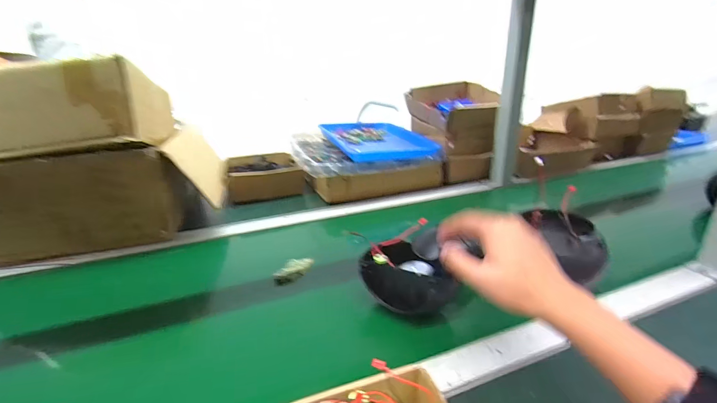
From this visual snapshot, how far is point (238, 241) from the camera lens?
0.796 meters

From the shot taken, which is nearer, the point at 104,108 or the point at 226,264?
the point at 104,108

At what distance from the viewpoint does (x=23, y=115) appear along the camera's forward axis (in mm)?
523

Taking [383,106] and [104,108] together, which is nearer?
[104,108]

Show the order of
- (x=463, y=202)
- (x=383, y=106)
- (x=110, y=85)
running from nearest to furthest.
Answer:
(x=110, y=85) → (x=463, y=202) → (x=383, y=106)

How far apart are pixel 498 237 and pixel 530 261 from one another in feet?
0.108

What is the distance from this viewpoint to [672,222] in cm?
82.6

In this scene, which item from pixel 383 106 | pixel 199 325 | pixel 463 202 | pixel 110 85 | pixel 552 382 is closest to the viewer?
pixel 552 382

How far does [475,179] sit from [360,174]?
33.2cm

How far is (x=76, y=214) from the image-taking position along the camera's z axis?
1.891ft

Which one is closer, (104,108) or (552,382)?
(552,382)

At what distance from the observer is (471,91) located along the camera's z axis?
1.001 m

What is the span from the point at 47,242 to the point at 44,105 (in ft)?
0.763

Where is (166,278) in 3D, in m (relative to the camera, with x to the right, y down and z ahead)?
(-0.419, 0.167, 0.745)

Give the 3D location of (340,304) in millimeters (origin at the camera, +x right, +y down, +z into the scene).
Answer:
(-46, 261, 865)

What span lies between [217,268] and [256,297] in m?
0.117

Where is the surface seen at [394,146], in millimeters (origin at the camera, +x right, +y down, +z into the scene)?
(98, -150, 932)

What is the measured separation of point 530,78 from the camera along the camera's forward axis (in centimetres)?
223.5

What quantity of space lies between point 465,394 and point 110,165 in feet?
2.029

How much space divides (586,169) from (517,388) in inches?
35.26

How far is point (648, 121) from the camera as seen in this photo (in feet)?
3.355

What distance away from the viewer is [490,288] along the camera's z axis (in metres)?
0.301

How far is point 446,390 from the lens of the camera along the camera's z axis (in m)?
0.331
